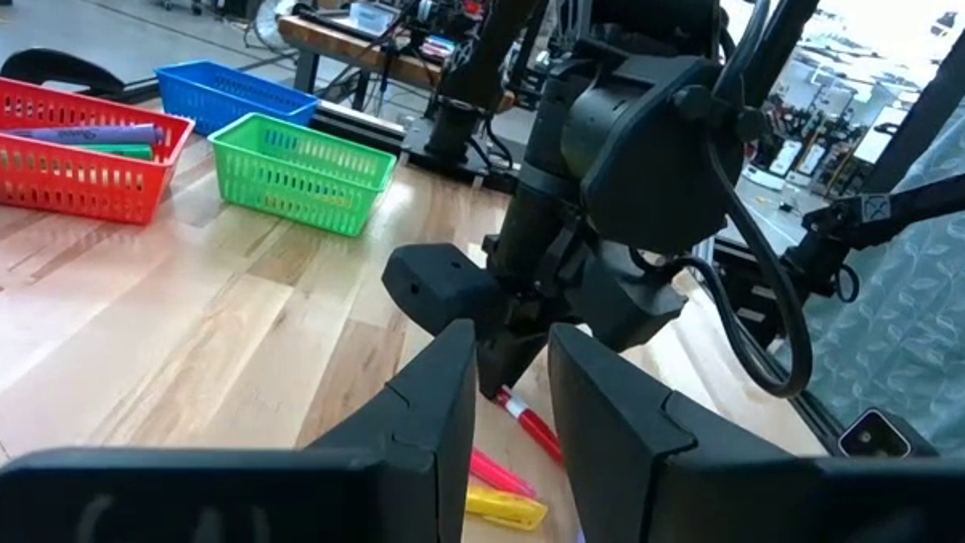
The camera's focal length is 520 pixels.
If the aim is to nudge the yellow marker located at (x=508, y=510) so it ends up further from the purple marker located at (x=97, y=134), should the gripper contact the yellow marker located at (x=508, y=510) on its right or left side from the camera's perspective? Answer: Left.
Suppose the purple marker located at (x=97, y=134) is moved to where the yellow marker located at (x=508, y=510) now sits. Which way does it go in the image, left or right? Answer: Right.
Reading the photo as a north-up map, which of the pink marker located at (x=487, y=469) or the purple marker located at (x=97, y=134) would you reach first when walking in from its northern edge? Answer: The purple marker.
